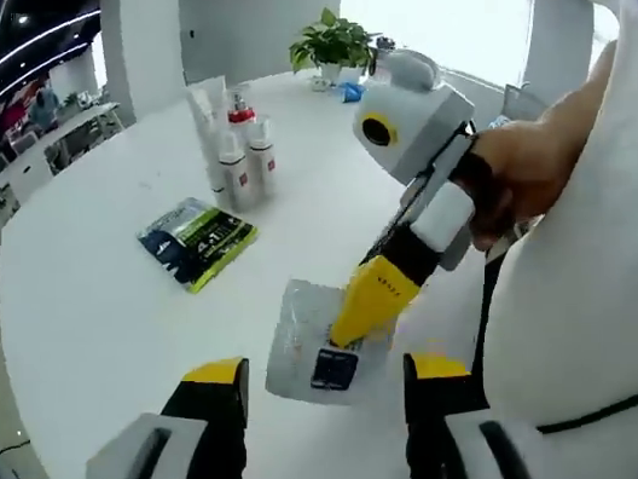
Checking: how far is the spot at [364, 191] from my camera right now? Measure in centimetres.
39.8 cm
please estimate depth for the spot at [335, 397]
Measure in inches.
4.2 in
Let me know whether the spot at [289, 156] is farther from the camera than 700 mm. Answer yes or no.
no
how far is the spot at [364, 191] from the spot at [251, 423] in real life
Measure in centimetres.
34.9 cm
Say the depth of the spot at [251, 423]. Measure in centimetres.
16.5 cm
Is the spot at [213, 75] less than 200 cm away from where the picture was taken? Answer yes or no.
no
